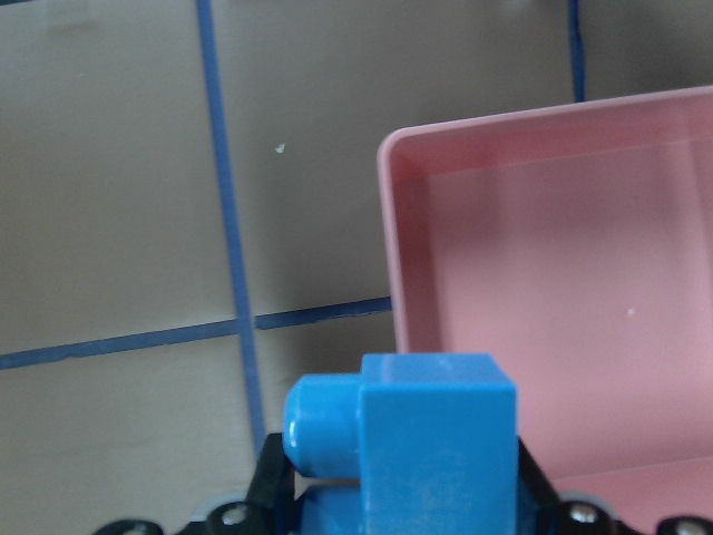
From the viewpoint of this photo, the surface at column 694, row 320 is thirty-five centimetres away.
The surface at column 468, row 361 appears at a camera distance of fourteen centimetres.
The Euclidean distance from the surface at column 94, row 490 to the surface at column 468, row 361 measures thirty-three centimetres.
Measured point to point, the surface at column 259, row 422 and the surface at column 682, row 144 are thirty-five centimetres apart.
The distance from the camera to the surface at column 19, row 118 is thirty-five centimetres.
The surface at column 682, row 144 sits thirty-five centimetres from the camera.
